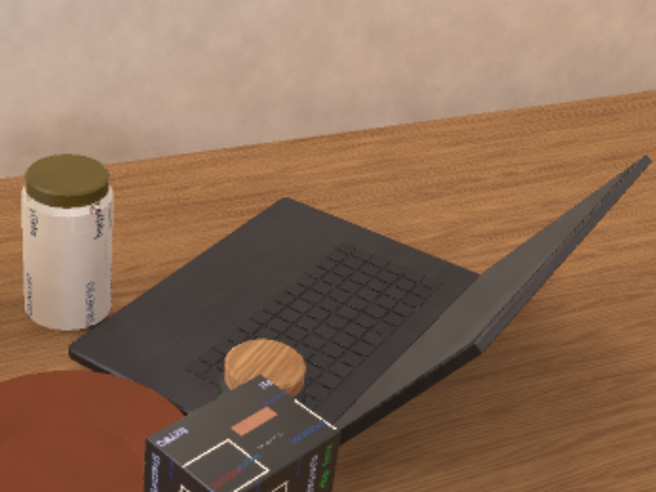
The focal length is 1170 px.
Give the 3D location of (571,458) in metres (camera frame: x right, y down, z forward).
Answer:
(0.193, 0.170, 0.950)

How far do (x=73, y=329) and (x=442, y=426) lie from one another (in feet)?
1.068

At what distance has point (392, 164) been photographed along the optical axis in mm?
1346

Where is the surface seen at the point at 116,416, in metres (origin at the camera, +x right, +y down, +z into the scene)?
(-0.166, 0.135, 0.912)

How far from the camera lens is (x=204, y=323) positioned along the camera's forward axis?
1.024 metres

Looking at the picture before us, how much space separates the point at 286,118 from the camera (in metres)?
1.410

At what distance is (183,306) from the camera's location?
1.042 m

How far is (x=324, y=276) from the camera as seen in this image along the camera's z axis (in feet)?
3.642

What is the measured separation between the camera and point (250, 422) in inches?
26.96

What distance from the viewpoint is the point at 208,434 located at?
2.204ft

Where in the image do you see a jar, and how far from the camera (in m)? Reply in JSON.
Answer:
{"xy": [67, 242], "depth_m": 0.954}

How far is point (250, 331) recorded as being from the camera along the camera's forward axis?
3.348 feet

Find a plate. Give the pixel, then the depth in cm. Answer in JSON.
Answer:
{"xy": [46, 464], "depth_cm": 86.4}
